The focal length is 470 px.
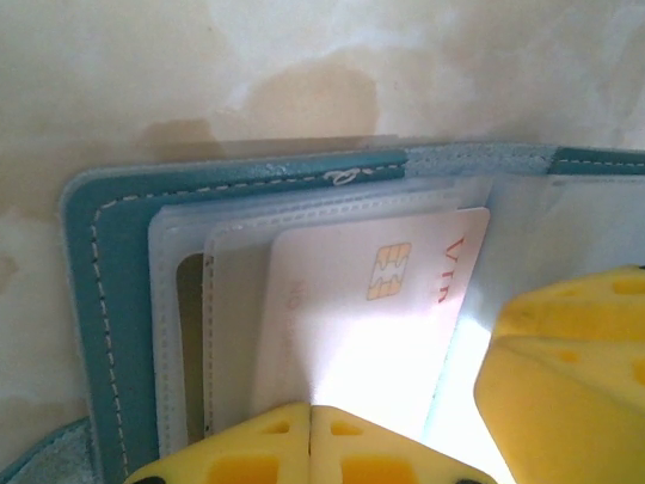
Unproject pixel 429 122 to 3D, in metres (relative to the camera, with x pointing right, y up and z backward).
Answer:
(0.020, 0.023, -0.091)

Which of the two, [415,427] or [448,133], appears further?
[415,427]

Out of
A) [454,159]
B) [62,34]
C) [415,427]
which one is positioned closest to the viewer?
[62,34]

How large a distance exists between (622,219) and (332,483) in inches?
4.27

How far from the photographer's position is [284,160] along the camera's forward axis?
73 mm

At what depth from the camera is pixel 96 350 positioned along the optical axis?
0.220 ft

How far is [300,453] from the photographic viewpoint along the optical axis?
7.0 cm

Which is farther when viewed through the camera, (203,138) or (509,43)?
(509,43)

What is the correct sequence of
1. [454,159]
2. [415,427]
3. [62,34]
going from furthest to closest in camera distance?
[415,427]
[454,159]
[62,34]

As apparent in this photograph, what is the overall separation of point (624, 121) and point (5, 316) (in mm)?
155

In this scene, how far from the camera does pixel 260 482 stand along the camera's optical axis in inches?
2.80

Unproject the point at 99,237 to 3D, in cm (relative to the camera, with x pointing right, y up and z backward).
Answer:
(-3.0, 0.1, -6.2)

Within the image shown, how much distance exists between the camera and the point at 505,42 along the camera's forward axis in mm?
94

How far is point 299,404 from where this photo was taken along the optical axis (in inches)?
3.48

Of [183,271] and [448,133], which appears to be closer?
[183,271]

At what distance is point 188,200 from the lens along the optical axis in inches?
2.63

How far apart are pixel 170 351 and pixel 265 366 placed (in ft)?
0.06

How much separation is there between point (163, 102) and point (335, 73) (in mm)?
28

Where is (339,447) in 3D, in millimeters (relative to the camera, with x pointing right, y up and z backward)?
(3, -32, -72)

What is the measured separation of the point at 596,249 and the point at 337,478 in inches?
3.89

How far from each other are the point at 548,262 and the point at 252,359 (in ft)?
0.26

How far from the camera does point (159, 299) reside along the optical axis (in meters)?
0.07

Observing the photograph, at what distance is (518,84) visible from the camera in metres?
0.10
